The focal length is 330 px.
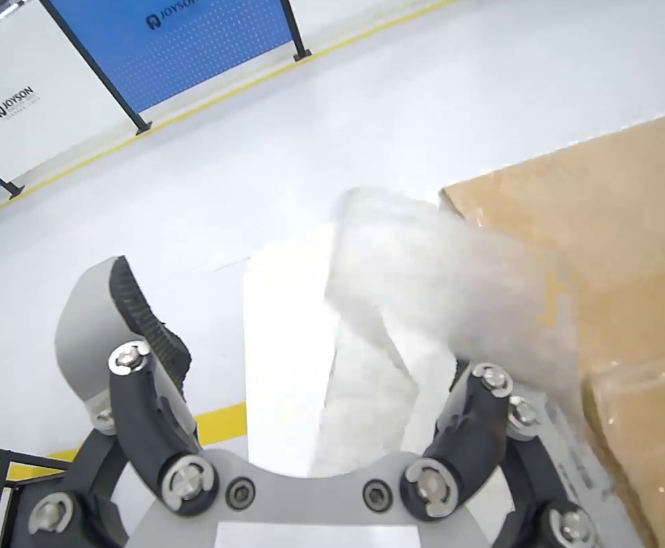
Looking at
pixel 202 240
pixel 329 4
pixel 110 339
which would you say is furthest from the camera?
pixel 329 4

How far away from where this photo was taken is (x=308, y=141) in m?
1.731

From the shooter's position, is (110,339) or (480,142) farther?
(480,142)

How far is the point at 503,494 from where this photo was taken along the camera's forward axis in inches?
8.90

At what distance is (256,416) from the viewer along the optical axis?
0.990 feet

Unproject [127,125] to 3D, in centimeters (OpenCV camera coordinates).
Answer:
(-169.2, -123.3, 248.8)

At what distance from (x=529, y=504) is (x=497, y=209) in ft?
0.445

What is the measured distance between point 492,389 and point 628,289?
3.84 inches

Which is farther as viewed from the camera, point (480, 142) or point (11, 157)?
point (11, 157)

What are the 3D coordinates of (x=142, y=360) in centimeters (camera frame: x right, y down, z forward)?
(-4.7, 2.2, 7.7)

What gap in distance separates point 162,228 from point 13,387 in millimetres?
989

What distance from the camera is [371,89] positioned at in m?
1.877

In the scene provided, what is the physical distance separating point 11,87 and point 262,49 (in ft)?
6.179

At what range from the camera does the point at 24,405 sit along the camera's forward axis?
1.211m

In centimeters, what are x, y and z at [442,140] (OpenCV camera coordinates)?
(48.5, -59.0, 145.6)

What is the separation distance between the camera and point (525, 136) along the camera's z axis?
1338 millimetres

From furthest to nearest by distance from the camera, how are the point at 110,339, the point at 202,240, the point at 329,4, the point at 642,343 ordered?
the point at 329,4 → the point at 202,240 → the point at 642,343 → the point at 110,339

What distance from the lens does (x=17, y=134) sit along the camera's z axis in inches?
88.34

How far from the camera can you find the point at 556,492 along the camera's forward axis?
0.074 metres

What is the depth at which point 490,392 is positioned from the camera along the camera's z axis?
0.084 m

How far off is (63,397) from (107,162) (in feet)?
6.197

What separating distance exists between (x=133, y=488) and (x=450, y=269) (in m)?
1.227

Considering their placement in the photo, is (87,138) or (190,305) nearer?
(190,305)
